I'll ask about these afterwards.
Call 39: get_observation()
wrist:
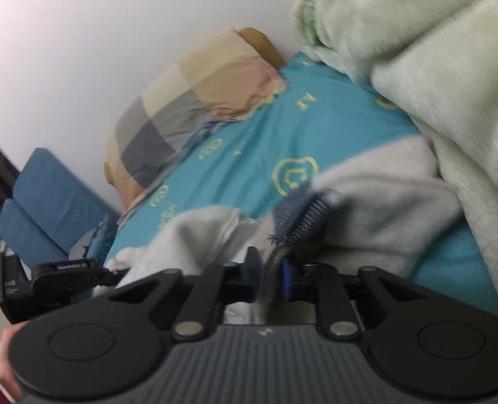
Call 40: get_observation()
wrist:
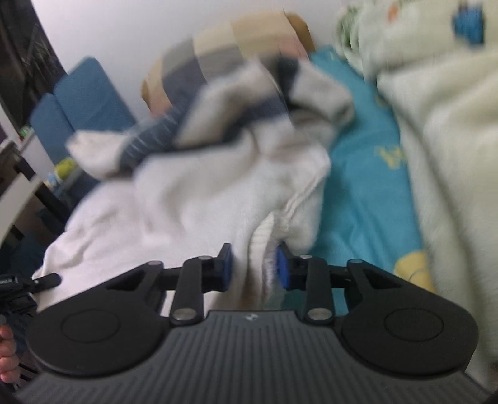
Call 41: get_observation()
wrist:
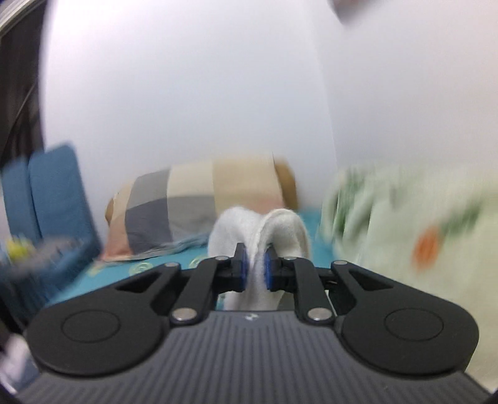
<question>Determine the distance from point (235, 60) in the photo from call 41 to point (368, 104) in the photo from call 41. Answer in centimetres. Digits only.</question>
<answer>56.3</answer>
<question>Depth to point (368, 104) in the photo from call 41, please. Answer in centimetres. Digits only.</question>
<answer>67.9</answer>
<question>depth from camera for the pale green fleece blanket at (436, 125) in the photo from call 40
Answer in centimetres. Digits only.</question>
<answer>14.3</answer>
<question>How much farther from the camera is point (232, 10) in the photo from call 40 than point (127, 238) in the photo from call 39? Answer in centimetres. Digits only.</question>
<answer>13.6</answer>
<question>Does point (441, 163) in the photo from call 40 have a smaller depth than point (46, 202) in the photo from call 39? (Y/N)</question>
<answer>Y.</answer>
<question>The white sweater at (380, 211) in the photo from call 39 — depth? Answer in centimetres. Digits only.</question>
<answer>12.5</answer>
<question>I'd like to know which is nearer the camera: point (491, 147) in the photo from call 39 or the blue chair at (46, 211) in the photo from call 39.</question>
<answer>point (491, 147) in the photo from call 39</answer>
